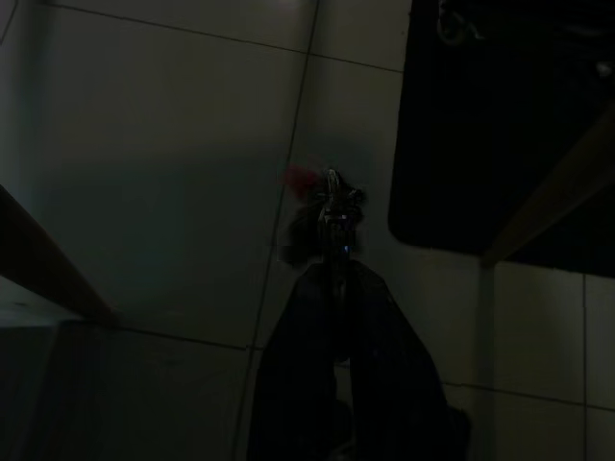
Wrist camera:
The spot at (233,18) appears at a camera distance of 80 cm.
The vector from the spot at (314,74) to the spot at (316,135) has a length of 14 cm.
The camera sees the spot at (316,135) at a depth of 75 cm.
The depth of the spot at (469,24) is 77 cm.
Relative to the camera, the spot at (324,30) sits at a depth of 80 cm.
